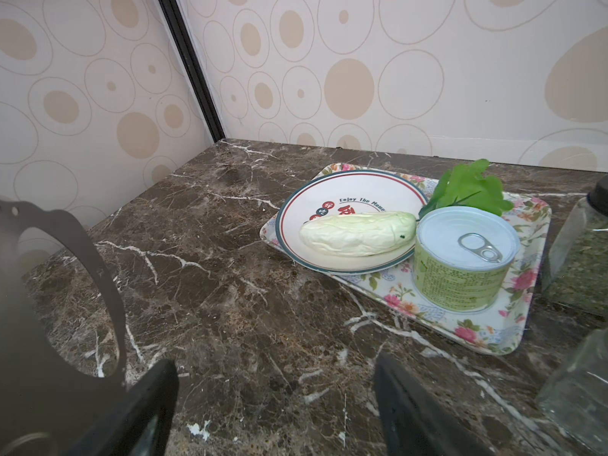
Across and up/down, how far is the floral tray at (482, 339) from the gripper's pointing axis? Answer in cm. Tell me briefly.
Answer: Go 18.2 cm to the right and 9.5 cm down.
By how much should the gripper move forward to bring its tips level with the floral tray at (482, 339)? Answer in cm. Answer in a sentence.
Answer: The approach depth from the fingertips to the floral tray at (482, 339) is about 9.2 cm.
